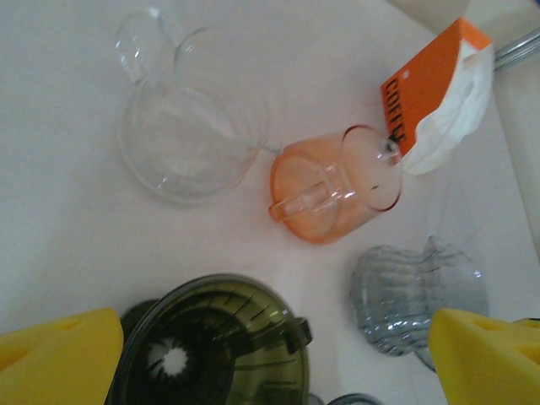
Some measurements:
Input: Should the TCP slide left or right to align with the dark green dripper at <215, 346>? Reply in plain English.
Output: To bring the tool in line with the dark green dripper at <215, 346>, nudge it left.
Input: What is the projected distance from the fingertips to the dark green dripper at <215, 346> along the approach direction? Reply in plain English.
Output: In the gripper's forward direction, the gap from the tips to the dark green dripper at <215, 346> measures 89 millimeters.
Input: Am I supposed to move up or down in my camera frame to point at the dark green dripper at <215, 346>? Reply in plain English.
Output: Per the wrist feed, pointing the jaws at the dark green dripper at <215, 346> needs a move down.
